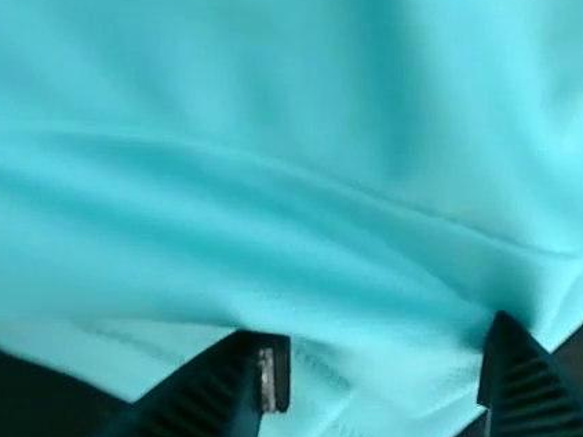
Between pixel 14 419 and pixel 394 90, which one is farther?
pixel 14 419

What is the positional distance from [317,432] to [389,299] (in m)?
0.045

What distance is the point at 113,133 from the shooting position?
0.123m

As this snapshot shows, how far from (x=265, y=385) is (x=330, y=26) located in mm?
68

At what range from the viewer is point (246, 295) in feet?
0.414

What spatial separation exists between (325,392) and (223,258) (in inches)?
1.71

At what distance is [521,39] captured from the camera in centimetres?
10.8

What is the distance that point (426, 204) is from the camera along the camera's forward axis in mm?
123

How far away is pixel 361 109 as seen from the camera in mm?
117

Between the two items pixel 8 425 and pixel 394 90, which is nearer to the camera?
pixel 394 90

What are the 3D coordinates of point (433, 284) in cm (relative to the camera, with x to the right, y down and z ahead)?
(3.0, 1.4, 12.9)

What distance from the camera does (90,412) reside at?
166mm

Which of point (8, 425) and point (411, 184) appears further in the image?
point (8, 425)

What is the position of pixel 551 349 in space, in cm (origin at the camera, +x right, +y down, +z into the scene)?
(6.1, 3.0, 14.0)

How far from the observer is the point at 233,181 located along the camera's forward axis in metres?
0.125

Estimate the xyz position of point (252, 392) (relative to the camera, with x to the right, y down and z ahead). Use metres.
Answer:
(-0.007, 0.032, 0.113)

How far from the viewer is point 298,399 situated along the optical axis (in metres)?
0.146

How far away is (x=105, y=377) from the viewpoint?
14.7cm

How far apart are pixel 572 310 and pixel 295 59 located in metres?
0.080

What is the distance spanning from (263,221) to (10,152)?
50 millimetres
